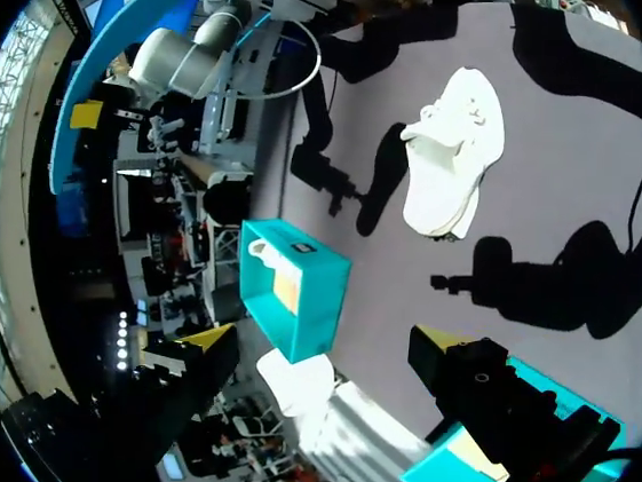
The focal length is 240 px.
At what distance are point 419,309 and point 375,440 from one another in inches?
78.68

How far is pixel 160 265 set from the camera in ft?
16.627

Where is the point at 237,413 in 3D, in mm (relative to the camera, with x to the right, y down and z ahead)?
(-1677, 3441, 3714)

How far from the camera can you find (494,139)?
275mm

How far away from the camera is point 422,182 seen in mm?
315

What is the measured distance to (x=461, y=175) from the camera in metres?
0.270

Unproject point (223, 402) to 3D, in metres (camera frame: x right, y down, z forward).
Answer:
(-1.915, 3.160, 3.696)

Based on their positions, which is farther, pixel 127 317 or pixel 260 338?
pixel 127 317

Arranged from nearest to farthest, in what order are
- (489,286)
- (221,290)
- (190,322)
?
(489,286)
(221,290)
(190,322)

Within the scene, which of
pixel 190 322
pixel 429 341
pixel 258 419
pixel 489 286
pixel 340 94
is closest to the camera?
pixel 429 341

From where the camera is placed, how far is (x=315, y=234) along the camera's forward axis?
68.5 cm

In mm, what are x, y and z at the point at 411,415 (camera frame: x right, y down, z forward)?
(214, 420, 442)

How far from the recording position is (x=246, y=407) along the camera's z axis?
383.3 cm

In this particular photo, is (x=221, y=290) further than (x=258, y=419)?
No

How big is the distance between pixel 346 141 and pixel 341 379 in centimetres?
145.3

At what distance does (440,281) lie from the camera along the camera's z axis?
39.7cm

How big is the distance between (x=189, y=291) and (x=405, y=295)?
6.214 m

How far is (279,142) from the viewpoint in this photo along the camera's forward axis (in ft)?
2.668

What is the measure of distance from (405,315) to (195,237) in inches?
85.34

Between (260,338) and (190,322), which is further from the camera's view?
(190,322)

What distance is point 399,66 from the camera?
40.3 centimetres

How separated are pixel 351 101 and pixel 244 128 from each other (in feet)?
10.620

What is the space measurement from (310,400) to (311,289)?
1283mm
